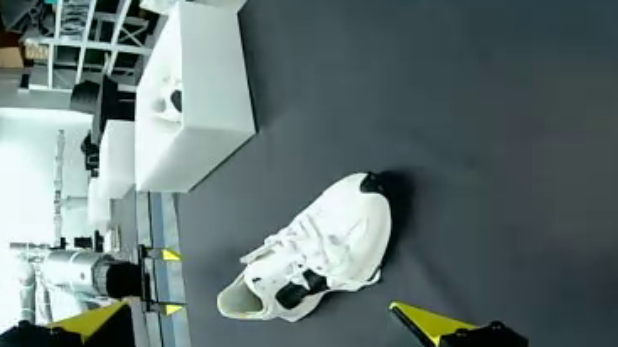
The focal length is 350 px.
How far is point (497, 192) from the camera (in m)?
0.273
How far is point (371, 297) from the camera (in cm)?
40.0
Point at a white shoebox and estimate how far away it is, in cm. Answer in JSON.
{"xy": [196, 56], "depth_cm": 62.7}
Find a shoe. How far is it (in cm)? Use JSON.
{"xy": [330, 250], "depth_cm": 35.4}
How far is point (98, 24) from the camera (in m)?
3.853
